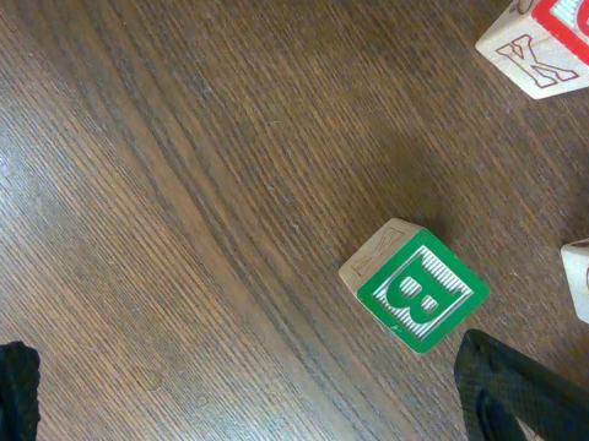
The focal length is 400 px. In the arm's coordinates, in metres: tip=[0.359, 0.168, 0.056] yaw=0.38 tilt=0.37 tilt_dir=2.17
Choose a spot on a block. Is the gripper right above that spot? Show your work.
Block: at (555, 42)
Where the gripper would land: (251, 274)
Offset right in the picture ≈ 0.111 m
Offset up in the picture ≈ 0.096 m
Picture right, in the arm's axes = (cos(yaw), sin(yaw)) = (cos(0.38), sin(0.38)) = (0.929, 0.371)
Picture up, in the arm's axes = (-sin(yaw), cos(yaw)) = (-0.371, 0.929)
Move = offset right · picture right + offset up · picture up = 0.111 · (0.929, 0.371) + 0.096 · (-0.371, 0.929) = (0.068, 0.130) m
Target = tip + move = (0.359, 0.168) + (0.068, 0.130) = (0.427, 0.298) m
Length of the move = √(0.068² + 0.130²) = 0.147 m
Lined up (within 0.02 m)? 0.147 ≥ 0.02, so no
